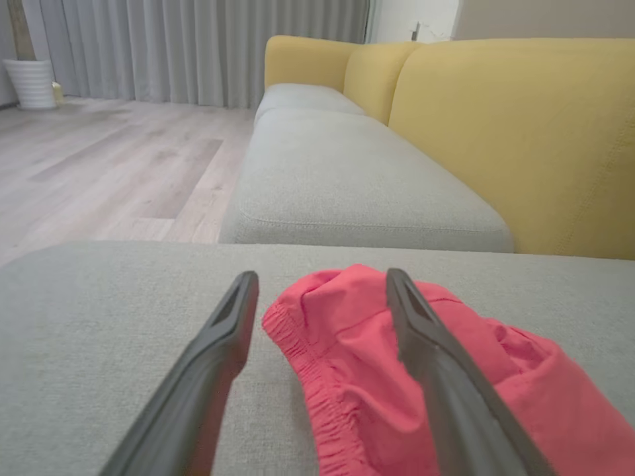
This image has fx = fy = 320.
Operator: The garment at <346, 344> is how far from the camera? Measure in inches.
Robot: 6.9 in
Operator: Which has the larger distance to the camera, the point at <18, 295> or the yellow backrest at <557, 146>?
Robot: the yellow backrest at <557, 146>
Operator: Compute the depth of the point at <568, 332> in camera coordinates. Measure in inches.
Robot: 11.5 in
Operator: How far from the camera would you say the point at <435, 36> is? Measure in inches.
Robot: 70.5 in
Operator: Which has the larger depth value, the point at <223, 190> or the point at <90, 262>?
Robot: the point at <223, 190>
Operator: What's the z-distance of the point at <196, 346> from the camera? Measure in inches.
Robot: 2.9 in
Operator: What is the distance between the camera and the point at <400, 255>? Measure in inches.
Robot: 16.2 in
